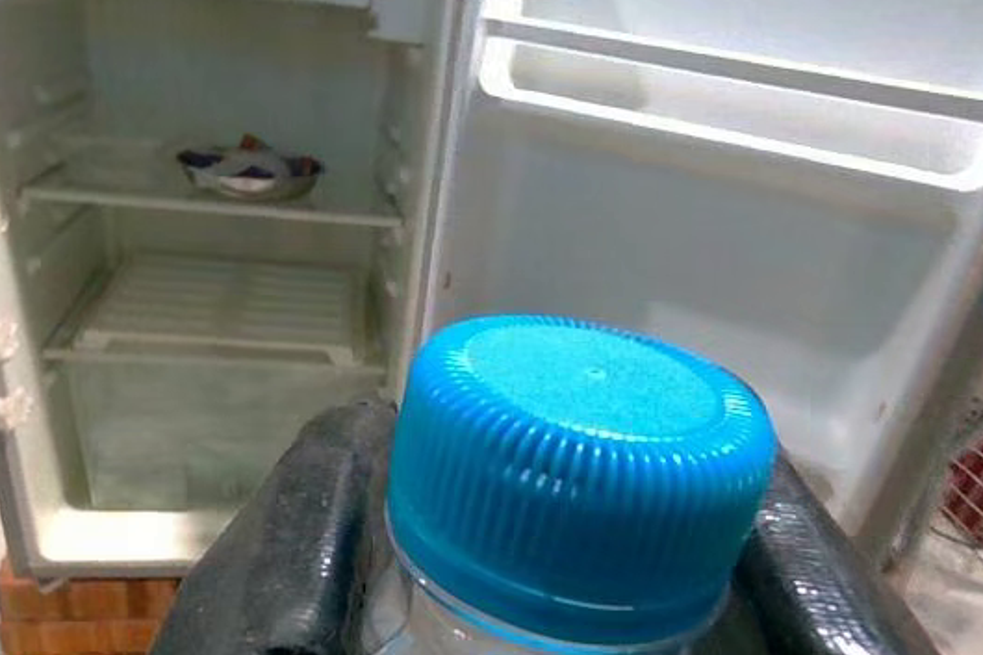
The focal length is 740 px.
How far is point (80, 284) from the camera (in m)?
0.913
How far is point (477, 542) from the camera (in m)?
0.060
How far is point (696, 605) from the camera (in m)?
0.063
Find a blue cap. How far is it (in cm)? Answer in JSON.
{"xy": [579, 472], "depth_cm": 5.7}
